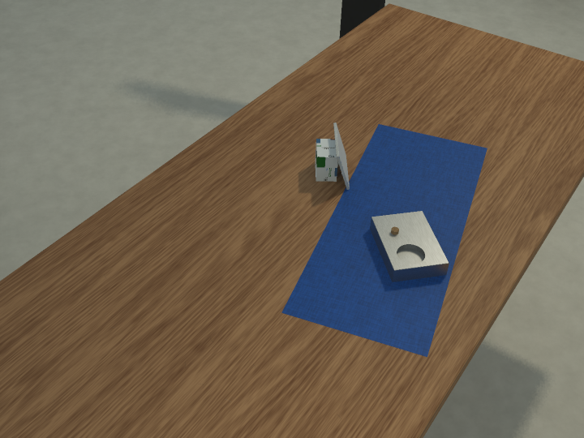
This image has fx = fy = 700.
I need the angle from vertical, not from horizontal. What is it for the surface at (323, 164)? 0°
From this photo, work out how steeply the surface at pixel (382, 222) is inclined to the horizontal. 0°
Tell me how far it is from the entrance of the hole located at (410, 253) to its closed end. 0.4 in
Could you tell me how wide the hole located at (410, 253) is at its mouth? 1.7 in
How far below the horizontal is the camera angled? 42°
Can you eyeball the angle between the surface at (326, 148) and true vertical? 90°
